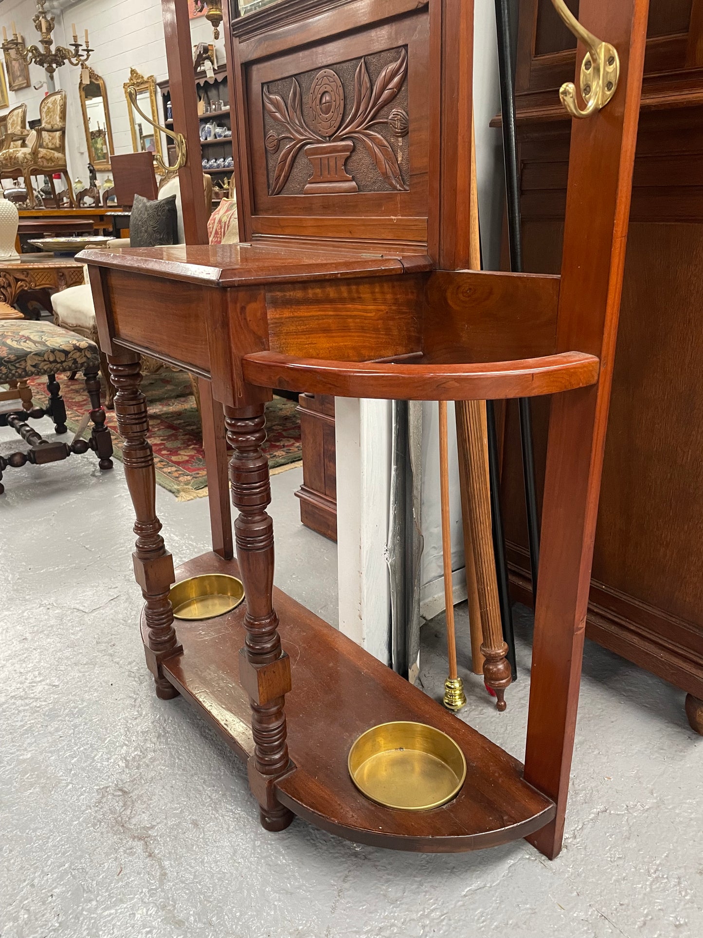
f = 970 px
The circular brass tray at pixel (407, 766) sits 145 cm from the camera.
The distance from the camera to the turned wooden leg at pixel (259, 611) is 130 cm.
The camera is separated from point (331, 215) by 154 cm.
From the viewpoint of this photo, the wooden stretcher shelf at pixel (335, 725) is 150 cm away.
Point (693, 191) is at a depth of 144 cm.
